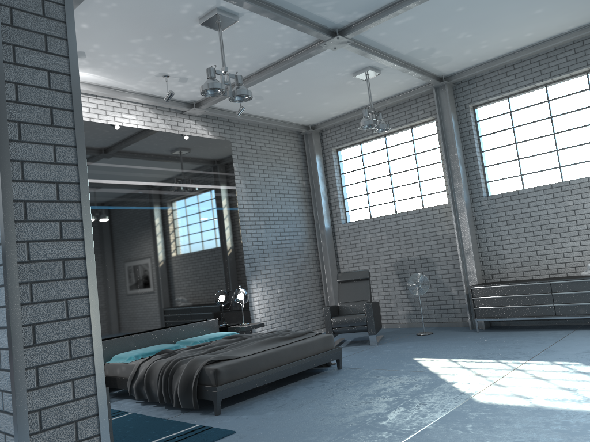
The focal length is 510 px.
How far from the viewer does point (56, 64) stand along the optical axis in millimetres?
1961

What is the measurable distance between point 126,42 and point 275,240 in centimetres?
441

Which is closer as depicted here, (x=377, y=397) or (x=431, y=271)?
(x=377, y=397)

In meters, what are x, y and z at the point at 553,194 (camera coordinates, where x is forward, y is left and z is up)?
(7.32, -3.71, 0.38)

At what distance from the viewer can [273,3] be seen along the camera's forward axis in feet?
17.4

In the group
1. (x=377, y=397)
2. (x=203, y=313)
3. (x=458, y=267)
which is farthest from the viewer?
(x=458, y=267)

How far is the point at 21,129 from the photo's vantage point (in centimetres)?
183

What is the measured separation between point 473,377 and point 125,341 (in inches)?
164

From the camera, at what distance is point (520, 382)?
4552 millimetres

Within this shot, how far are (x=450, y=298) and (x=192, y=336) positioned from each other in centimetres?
419

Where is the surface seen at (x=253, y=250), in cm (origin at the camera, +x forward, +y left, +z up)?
(873, 70, -50)

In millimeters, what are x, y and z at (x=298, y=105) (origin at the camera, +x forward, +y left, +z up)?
(8702, -64, 1967)

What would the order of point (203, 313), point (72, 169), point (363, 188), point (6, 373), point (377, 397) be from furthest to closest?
point (363, 188) > point (203, 313) > point (377, 397) > point (72, 169) > point (6, 373)

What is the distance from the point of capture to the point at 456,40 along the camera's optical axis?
6811 mm

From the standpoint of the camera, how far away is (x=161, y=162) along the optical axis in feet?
24.4

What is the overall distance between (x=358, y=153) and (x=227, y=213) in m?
3.04

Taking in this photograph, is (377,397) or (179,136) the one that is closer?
(377,397)

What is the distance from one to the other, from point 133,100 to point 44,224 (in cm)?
581

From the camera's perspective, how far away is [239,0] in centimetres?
494

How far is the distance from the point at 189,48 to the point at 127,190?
84.1 inches

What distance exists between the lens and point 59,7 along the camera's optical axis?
2006mm

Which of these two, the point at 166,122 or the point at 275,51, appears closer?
the point at 275,51

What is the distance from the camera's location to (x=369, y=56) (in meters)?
6.67
